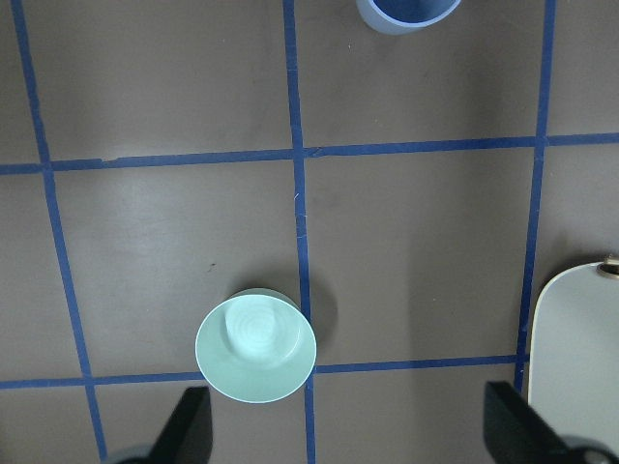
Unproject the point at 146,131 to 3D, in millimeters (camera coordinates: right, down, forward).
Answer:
(-157, -96, 429)

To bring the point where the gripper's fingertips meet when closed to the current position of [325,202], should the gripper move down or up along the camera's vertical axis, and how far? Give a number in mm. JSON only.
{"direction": "up", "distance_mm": 87}

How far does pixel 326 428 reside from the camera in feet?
1.71

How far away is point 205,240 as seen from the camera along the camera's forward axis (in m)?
0.46

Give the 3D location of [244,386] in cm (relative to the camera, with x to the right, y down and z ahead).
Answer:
(-7.0, 16.1, 47.1)

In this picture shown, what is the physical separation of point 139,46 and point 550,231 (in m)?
0.44

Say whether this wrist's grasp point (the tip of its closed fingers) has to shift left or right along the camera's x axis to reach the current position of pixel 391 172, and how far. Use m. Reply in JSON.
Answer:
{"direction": "right", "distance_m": 0.067}

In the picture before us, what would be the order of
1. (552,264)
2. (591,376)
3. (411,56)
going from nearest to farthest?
1. (411,56)
2. (552,264)
3. (591,376)

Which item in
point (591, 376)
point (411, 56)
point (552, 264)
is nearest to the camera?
point (411, 56)

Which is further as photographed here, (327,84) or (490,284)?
(490,284)

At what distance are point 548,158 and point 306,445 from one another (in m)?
0.41

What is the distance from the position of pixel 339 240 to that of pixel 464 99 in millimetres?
181

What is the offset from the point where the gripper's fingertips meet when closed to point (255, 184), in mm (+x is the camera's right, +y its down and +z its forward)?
(-67, -105, 284)

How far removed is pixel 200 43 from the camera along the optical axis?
409 mm

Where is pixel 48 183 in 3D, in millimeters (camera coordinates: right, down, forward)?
(-258, -48, 441)

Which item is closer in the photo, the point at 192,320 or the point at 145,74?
the point at 145,74

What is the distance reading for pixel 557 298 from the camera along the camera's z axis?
1.564 feet

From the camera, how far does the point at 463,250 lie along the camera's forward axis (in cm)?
46.6

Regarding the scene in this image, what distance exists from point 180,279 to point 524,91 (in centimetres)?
38.7

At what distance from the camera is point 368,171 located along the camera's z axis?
44.3 cm

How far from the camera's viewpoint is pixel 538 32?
411 mm

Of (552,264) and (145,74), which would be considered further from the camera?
(552,264)

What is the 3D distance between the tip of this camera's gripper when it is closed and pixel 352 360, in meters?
0.35

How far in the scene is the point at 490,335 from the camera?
49.3 cm

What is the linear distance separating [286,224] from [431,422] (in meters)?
0.29

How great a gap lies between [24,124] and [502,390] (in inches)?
18.30

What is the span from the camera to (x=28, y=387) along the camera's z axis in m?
0.50
